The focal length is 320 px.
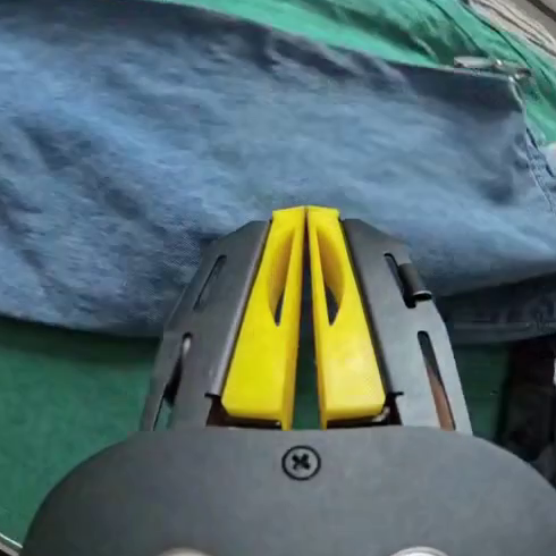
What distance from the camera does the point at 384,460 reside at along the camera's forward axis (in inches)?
1.93

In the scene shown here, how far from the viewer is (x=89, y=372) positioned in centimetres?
20.2

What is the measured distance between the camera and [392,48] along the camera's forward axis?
1.094 ft

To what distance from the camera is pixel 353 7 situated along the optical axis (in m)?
0.323

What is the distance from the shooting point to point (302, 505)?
4.5 cm

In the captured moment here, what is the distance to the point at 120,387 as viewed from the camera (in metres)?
0.204

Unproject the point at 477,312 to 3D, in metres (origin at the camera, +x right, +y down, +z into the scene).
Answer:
(0.182, 0.038, 0.259)

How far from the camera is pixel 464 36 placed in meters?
0.349

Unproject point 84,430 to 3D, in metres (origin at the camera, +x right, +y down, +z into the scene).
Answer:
(-0.135, 0.110, 0.191)

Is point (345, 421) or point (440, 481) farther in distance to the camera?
point (345, 421)

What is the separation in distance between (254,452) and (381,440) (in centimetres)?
2.2

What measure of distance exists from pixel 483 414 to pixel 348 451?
0.963 ft

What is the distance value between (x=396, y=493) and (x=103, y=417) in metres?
0.215

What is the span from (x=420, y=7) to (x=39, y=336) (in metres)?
0.622

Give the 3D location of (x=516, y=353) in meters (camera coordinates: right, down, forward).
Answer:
(0.242, 0.089, 0.270)

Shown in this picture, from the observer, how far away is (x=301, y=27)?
0.984 feet

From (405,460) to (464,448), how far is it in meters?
0.011

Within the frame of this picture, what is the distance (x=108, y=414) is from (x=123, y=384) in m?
0.025

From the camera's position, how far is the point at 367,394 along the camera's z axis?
0.066 metres
